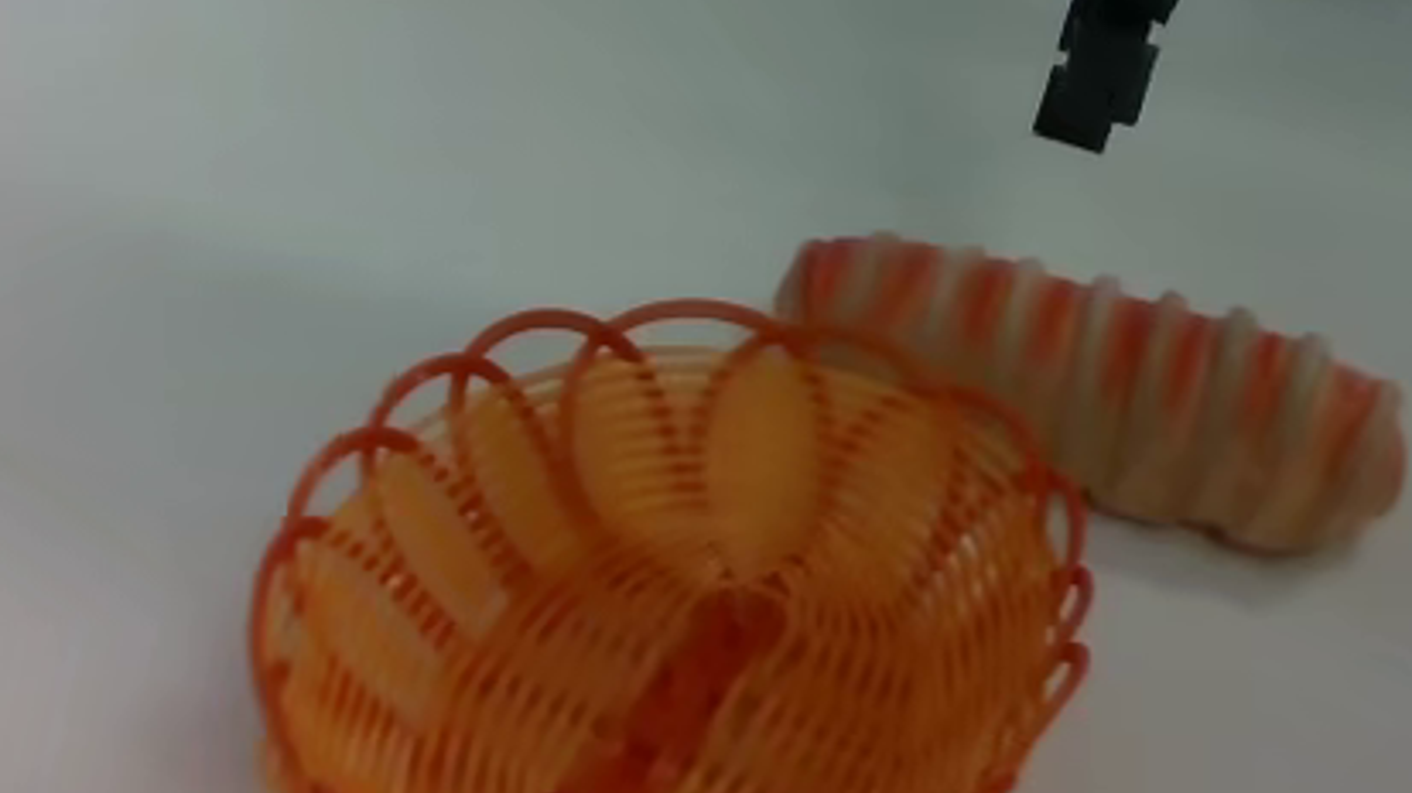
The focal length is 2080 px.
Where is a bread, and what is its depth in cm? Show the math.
Position in the image: (1106, 377)
Opposite edges: (779, 303), (1405, 477)
Size in pixels = sqrt((1405 - 779)**2 + (477 - 303)**2) = 650 px
Actual size ~ 13.4 cm
Depth = focal length * actual size / size in pixels = 2080 * 13.4 / 650 = 42.9 cm
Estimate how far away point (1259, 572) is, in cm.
42.9
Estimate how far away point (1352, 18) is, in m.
0.739
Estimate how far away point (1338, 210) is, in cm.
59.4
